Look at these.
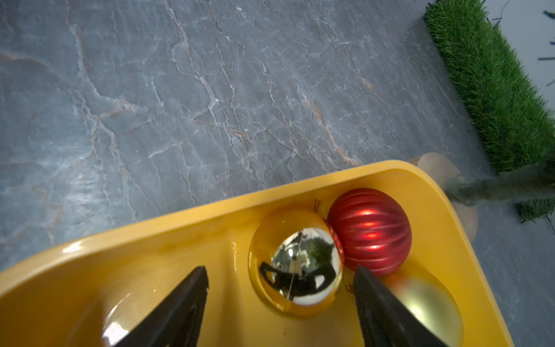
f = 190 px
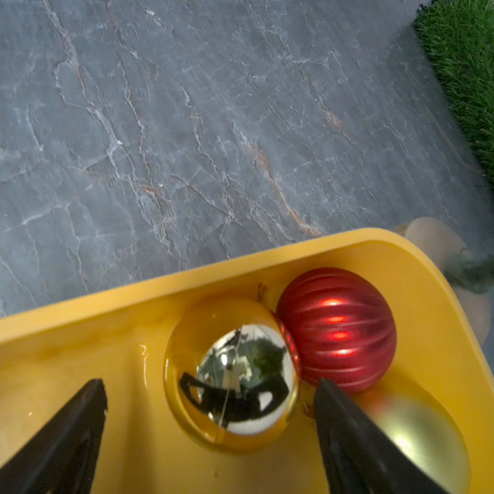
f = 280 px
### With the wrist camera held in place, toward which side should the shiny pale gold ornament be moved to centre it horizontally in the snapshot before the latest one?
left

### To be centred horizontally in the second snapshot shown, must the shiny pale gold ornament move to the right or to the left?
left

